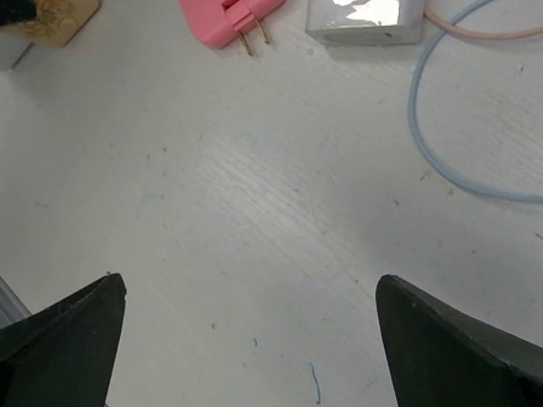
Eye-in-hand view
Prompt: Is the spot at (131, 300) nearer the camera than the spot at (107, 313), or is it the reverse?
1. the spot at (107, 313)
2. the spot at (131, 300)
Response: 1

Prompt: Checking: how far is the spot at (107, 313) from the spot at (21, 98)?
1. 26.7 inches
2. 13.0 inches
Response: 2

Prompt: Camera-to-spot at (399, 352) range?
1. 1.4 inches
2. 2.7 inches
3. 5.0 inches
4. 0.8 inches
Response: 3

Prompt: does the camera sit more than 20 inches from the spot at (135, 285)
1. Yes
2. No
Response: 2

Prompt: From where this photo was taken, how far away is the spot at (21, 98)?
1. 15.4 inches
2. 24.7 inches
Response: 1

